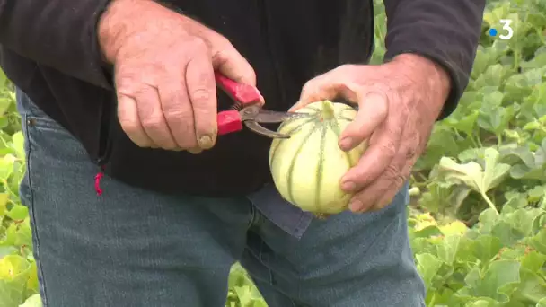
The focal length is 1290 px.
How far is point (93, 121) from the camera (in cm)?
150.9
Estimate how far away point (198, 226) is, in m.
1.602
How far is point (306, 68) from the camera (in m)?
1.580
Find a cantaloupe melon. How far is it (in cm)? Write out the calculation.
Pixel: (314, 159)
Endpoints: (307, 211), (322, 101)
Apparent size = sqrt((322 - 307)^2 + (211 - 101)^2) = 111 px
True size ≈ 12.0 cm
Distance = focal length * true size / apparent size = 1290 * 12.0 / 111 = 139.5 cm
